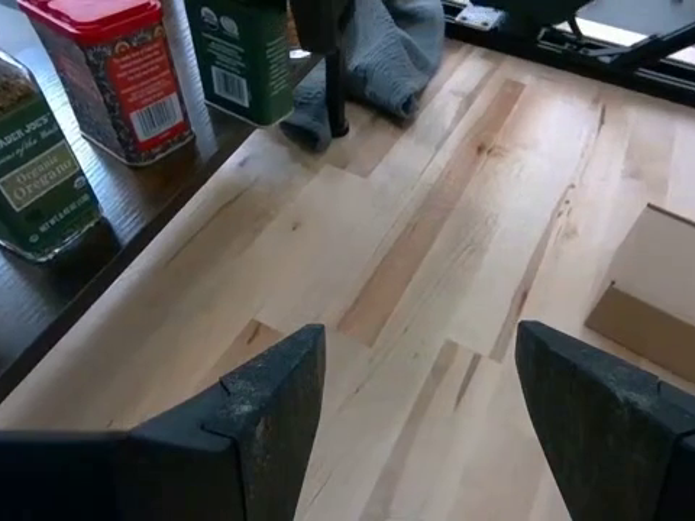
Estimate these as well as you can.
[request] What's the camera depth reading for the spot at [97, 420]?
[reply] 295 millimeters.
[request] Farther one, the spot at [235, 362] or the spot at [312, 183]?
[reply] The spot at [312, 183].
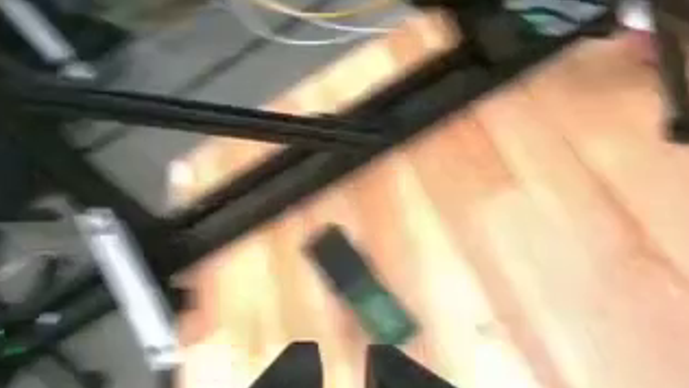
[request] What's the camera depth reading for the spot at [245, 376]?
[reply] 539 millimeters.
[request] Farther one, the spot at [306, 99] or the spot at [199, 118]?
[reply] The spot at [306, 99].
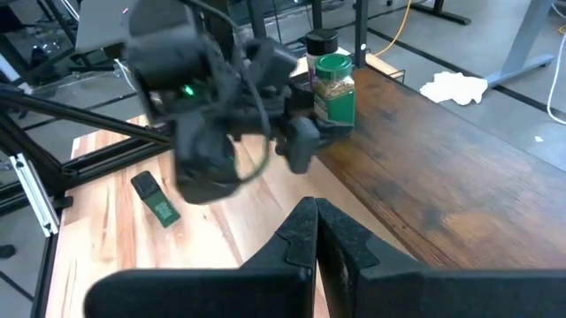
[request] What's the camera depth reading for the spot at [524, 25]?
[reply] 1760 millimeters.
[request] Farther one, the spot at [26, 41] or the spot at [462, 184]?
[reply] The spot at [26, 41].
